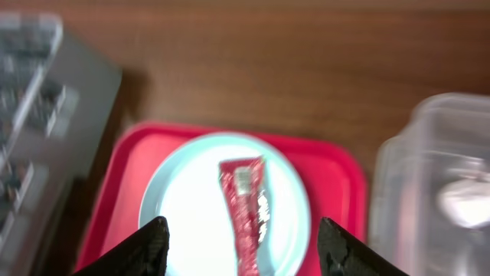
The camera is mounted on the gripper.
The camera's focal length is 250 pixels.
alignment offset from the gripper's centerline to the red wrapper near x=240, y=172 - 0.3 cm to the left and 8.2 cm down
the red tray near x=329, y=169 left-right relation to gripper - right
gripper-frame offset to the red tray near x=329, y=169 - 9.7 cm to the right, 7.8 cm down and 16.8 cm forward
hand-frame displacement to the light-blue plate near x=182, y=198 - 7.2 cm to the left, 11.6 cm down and 16.5 cm forward
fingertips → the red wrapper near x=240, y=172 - 18.9 cm
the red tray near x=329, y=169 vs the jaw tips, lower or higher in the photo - higher
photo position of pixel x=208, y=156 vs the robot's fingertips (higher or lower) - higher
